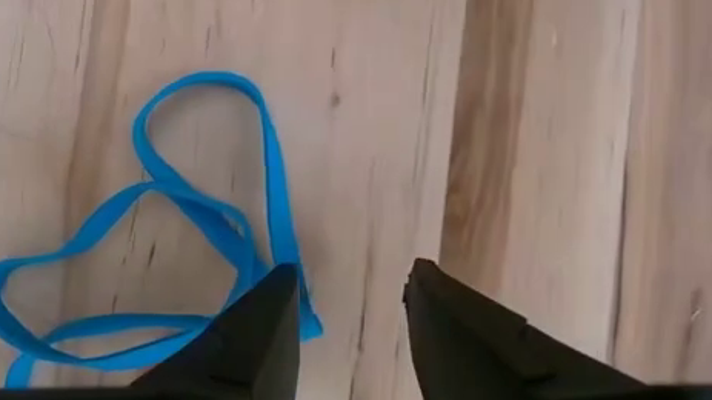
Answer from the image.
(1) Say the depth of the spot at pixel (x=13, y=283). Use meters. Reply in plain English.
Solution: Roughly 0.124m from the viewpoint.
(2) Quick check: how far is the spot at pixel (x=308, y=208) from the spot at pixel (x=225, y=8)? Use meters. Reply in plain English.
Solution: It comes to 0.057m.
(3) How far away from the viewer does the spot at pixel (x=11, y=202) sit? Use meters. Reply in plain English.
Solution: I'd estimate 0.125m.
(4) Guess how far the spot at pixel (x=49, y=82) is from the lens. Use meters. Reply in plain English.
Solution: Around 0.126m.
